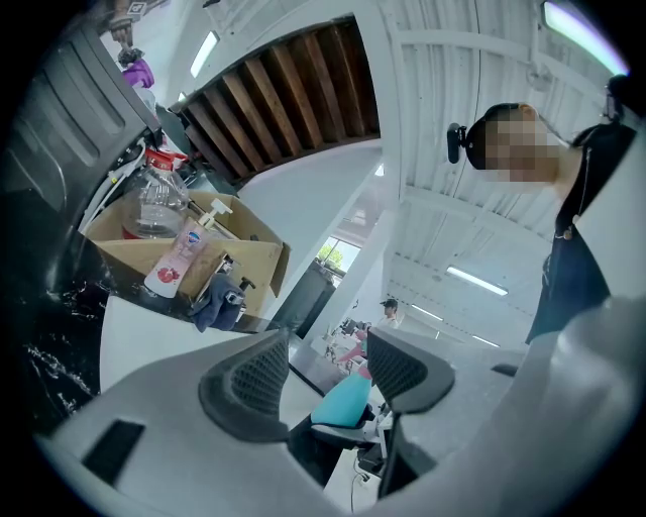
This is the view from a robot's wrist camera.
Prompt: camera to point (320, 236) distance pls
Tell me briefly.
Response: In this image, the depth of point (320, 236) is roughly 108.7 cm.

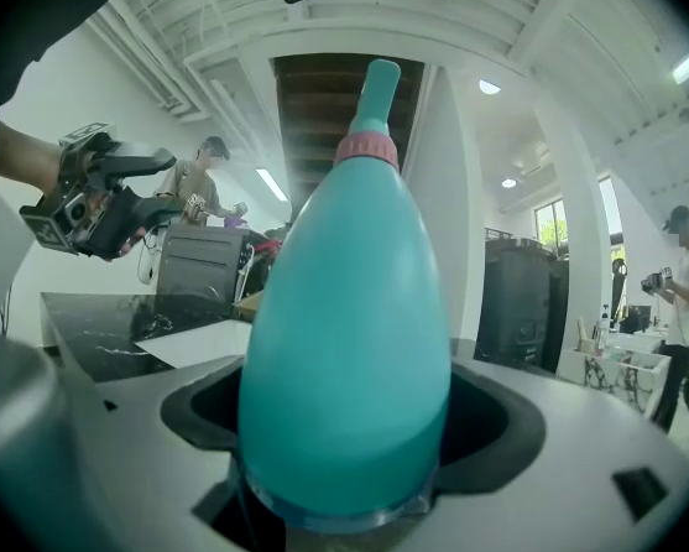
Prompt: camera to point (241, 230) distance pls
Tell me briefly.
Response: In this image, the depth of point (241, 230) is roughly 70.3 cm.

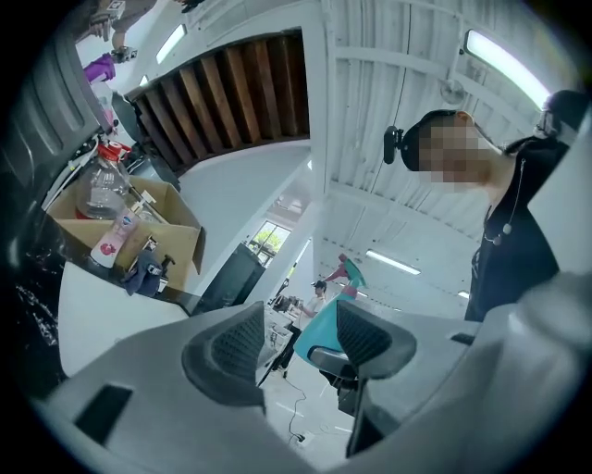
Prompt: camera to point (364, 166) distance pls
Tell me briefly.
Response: In this image, the depth of point (364, 166) is roughly 159.7 cm.

